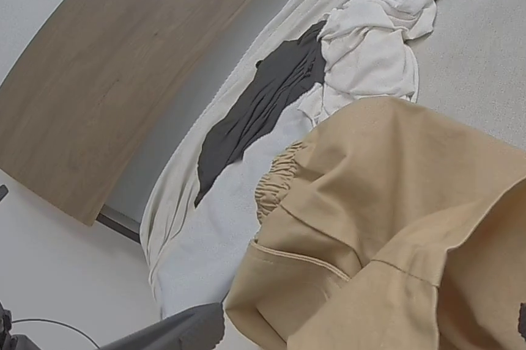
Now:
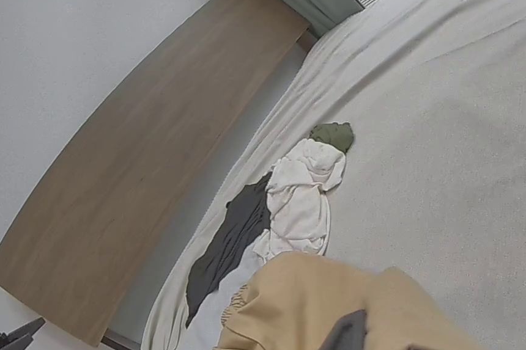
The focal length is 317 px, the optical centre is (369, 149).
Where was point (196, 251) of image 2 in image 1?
[213, 118]
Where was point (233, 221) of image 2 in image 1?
[267, 79]
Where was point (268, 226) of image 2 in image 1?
[322, 80]
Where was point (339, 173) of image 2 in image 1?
[430, 20]
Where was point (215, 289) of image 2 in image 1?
[238, 159]
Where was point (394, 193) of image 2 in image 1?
out of view
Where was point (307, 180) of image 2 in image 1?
[385, 23]
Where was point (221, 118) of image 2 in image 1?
out of view
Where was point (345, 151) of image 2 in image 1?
out of view
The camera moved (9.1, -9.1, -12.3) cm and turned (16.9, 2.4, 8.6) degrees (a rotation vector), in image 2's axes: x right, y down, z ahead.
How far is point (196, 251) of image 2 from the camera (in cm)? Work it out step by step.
Match in image 1: (213, 118)
Lens distortion: too large to triangulate
Depth by eye ≈ 75.5 cm
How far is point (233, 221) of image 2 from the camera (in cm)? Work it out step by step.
Match in image 1: (267, 79)
Lens distortion: too large to triangulate
Depth by eye ≈ 64.3 cm
